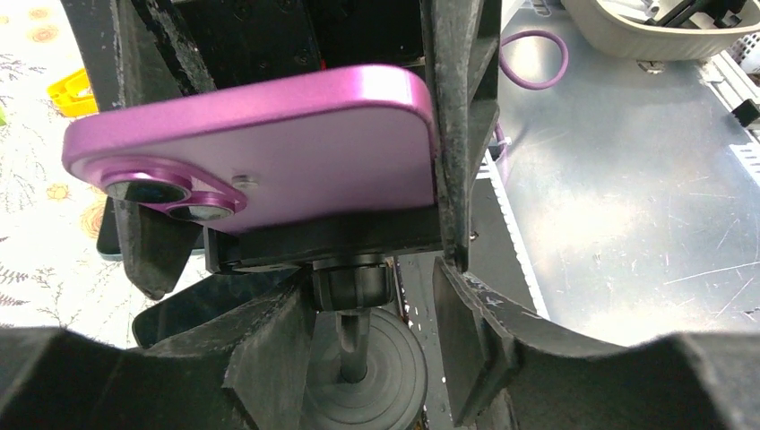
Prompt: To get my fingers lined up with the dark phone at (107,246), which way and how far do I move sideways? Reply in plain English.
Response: I'd say 22.9 cm left.

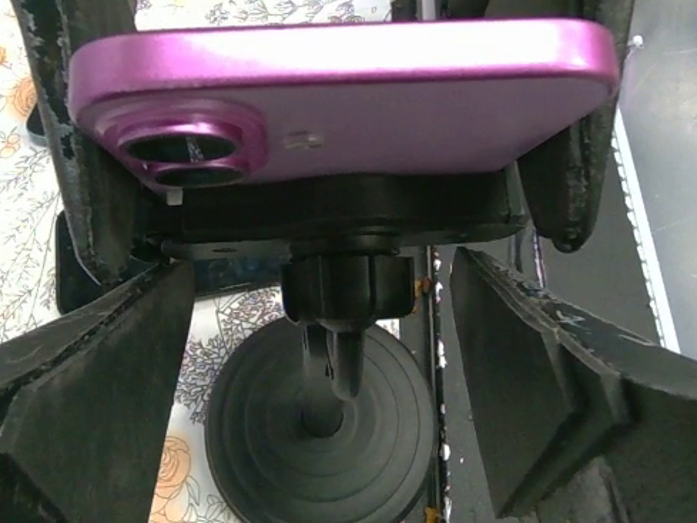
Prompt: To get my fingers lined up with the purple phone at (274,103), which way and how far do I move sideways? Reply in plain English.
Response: I'd say 0.5 cm left.

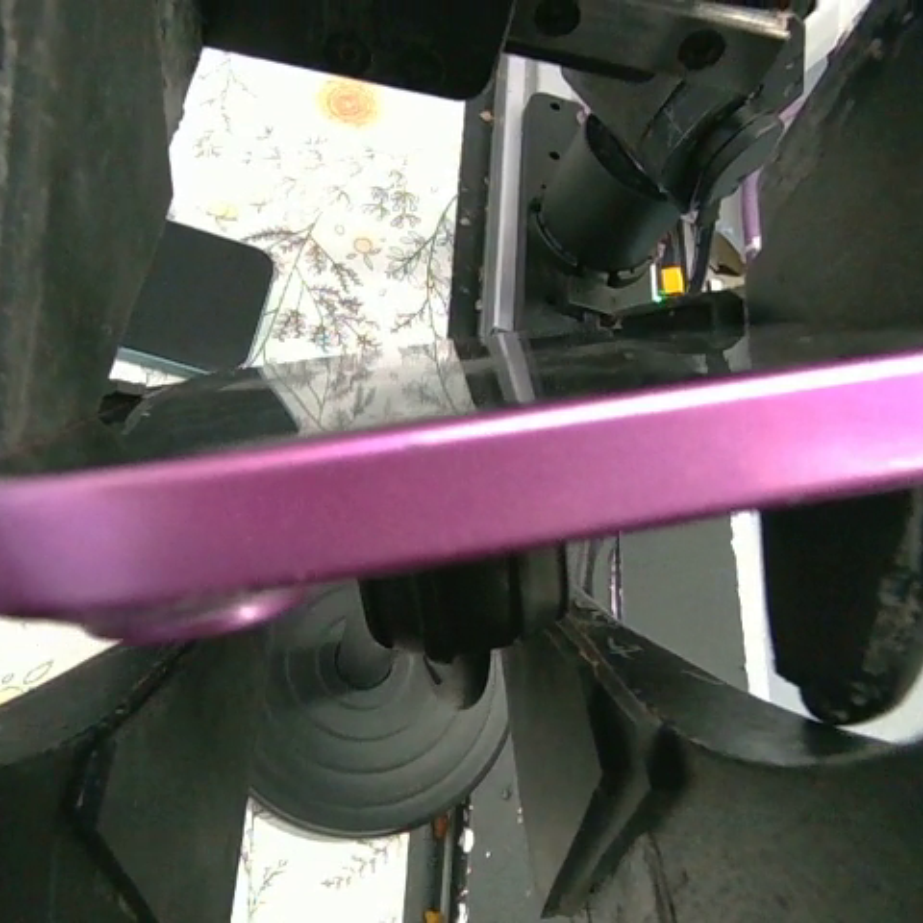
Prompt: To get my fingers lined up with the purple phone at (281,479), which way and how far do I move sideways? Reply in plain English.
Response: I'd say 0.3 cm left.

